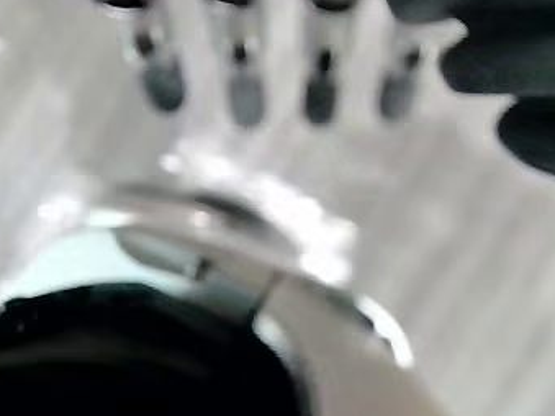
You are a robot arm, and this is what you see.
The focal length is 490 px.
Say the depth of point column 434, row 352. Reply in plain English. The camera sees point column 434, row 352 at a depth of 26.0 inches.
If you stretched a string from point column 54, row 202 straight to point column 107, row 290, how long would it be? Reply in plain English. The distance separating point column 54, row 202 and point column 107, row 290 is roughly 18.4 inches.
Depth of point column 54, row 202 from the viewer? Reply in plain English. The range from the camera to point column 54, row 202 is 21.6 inches.
Which is the closer of the two, point column 452, row 359 or point column 121, row 253? Reply in plain English. Looking at point column 452, row 359 and point column 121, row 253, the camera sits closer to point column 121, row 253.
distance camera point column 491, row 393
Reply in plain English. In camera coordinates, point column 491, row 393 has a depth of 27.2 inches.
